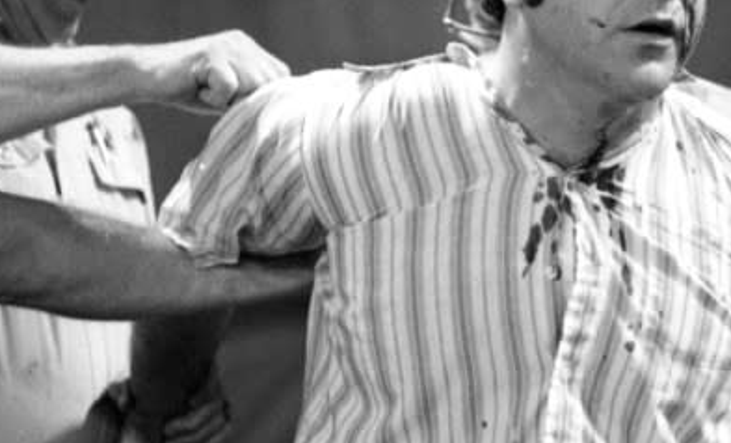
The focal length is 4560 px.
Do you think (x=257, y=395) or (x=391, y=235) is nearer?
(x=391, y=235)

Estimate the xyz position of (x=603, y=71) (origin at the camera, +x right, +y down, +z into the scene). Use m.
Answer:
(0.24, -0.15, 4.59)

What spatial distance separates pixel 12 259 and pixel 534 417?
2.80ft

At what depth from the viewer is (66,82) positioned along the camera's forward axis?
5.12 metres

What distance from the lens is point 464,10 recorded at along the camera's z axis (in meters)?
5.79

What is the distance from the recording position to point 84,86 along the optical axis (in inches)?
201

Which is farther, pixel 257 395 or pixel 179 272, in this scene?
pixel 257 395

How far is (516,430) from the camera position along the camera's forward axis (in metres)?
4.53

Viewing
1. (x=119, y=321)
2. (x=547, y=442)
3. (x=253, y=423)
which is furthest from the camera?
(x=253, y=423)

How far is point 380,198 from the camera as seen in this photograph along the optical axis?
467cm

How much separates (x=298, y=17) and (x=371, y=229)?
5586 mm

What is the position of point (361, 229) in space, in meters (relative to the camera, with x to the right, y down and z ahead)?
(0.00, 0.01, 4.68)

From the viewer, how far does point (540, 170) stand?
4.66 metres

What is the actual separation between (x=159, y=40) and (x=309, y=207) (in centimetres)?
505

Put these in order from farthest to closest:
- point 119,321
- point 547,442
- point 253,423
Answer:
point 253,423 → point 119,321 → point 547,442

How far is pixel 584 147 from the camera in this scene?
4726 mm

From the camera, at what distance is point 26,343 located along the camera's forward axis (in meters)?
5.76

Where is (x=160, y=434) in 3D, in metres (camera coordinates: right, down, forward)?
(-0.26, 0.27, 5.89)

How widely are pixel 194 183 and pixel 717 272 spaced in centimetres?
62

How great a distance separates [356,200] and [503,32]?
1.12 feet

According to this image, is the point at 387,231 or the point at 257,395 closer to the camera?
the point at 387,231

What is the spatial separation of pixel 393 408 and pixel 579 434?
199mm

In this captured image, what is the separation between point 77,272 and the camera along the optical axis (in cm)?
513
